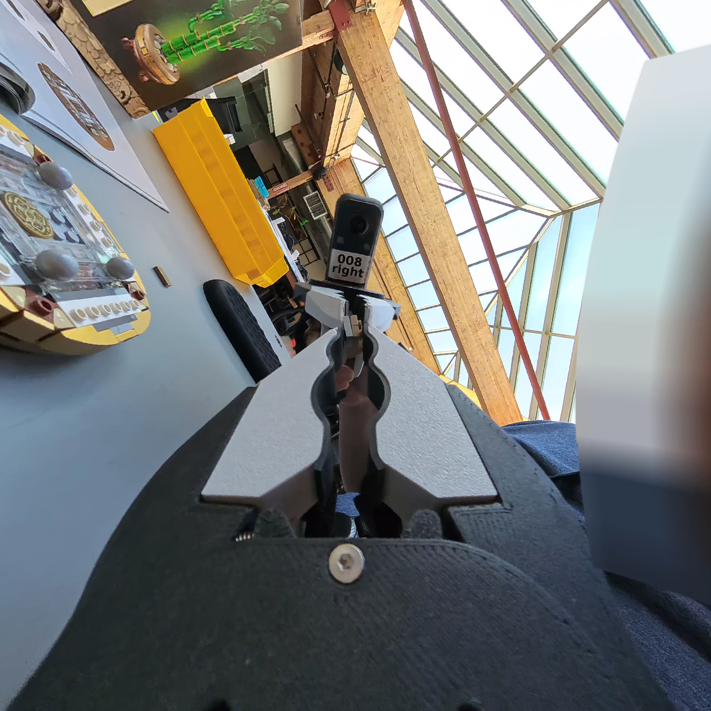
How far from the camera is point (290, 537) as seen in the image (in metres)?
0.057

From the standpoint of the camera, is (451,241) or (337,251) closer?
(337,251)

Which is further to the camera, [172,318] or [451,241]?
[451,241]

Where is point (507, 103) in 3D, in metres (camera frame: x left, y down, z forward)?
(-2.418, -3.998, 4.733)

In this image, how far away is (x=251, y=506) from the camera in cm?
6.3

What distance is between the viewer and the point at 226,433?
79 millimetres

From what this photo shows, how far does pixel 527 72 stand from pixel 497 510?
6124 millimetres

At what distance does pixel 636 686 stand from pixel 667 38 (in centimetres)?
558.4

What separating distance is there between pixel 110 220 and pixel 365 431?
10.33 inches

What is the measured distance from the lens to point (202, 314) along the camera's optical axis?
0.291m

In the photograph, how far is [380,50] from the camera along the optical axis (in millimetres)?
3993

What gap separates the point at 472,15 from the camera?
3.986 meters

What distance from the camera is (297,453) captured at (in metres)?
0.073

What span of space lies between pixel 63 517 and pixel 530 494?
0.411ft

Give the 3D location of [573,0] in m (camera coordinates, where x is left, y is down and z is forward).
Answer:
(-2.406, -3.908, 3.288)

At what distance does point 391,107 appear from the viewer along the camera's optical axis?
13.623 ft

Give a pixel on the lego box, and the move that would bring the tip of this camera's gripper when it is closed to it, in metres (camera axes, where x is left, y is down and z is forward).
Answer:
(184, 50), offset (0.207, -0.358, 0.211)

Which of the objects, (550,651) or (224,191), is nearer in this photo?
(550,651)
